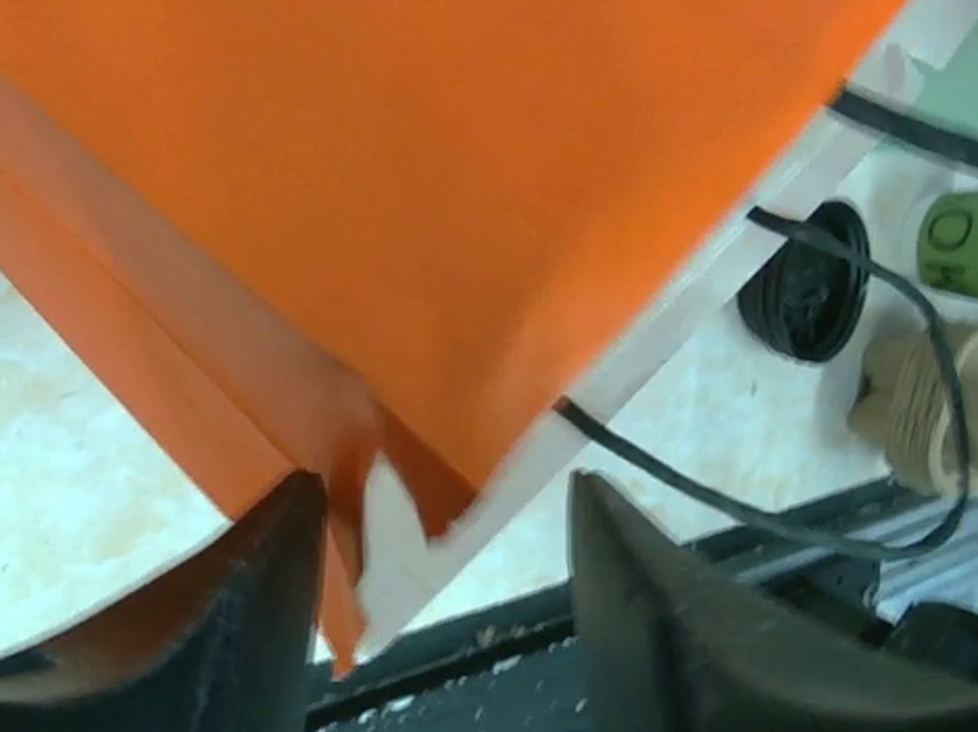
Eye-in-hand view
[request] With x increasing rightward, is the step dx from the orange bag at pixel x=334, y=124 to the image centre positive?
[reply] Yes.
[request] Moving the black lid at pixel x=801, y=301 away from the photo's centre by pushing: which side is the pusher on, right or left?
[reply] Left.
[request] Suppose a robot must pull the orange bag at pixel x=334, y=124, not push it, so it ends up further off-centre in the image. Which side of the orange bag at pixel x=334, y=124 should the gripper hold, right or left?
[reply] Left.
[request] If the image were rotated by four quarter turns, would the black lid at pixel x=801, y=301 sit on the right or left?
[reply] Right.
